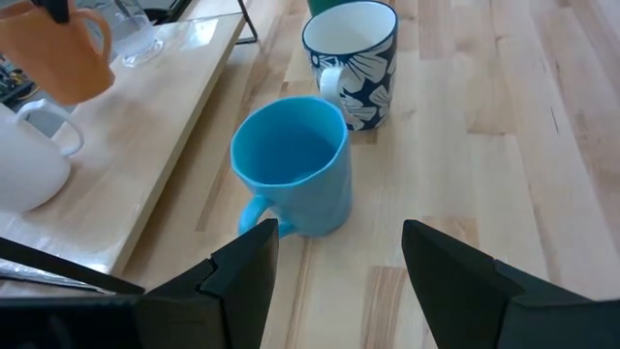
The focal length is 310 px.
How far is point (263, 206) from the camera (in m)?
0.216
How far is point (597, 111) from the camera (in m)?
0.291
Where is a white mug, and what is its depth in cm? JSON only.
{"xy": [35, 165], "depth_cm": 29.8}
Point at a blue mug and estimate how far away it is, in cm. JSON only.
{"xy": [350, 33], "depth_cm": 30.8}
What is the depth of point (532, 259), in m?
0.234
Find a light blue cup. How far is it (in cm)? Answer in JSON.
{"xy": [289, 144], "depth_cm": 28.3}
